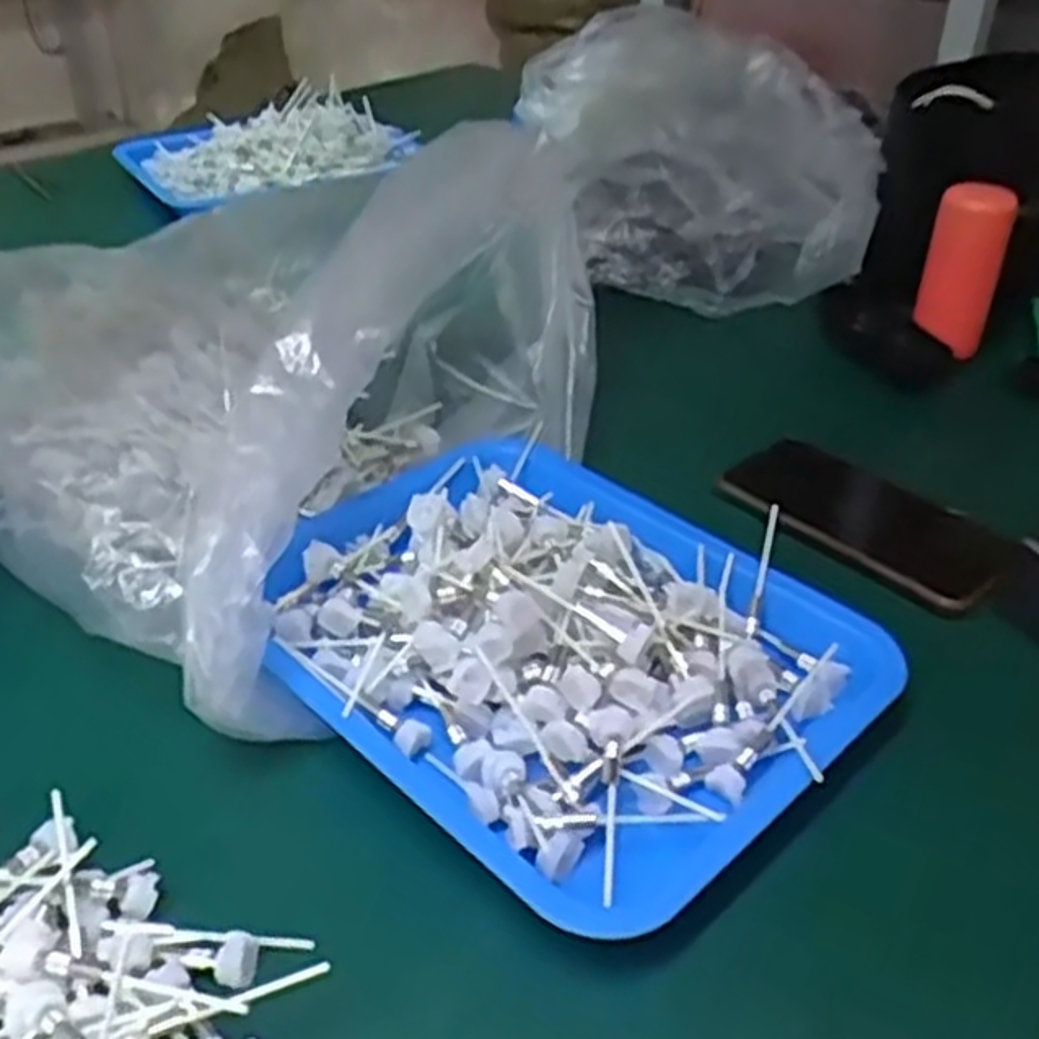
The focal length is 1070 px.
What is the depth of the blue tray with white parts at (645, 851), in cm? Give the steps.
Edges: (300, 519), (708, 886)
Physical span ≈ 25.8 cm
Span in the image = sqrt((708 - 300)^2 + (886 - 519)^2) = 549 px
Distance from the camera = focal length * physical span / span in the image = 1070 * 25.8 / 549 = 50.3 cm
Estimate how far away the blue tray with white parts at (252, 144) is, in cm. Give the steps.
Edges: (148, 189), (413, 133)
Physical span ≈ 27.1 cm
Span in the image = sqrt((413 - 148)^2 + (189 - 133)^2) = 271 px
Distance from the camera = focal length * physical span / span in the image = 1070 * 27.1 / 271 = 107.0 cm
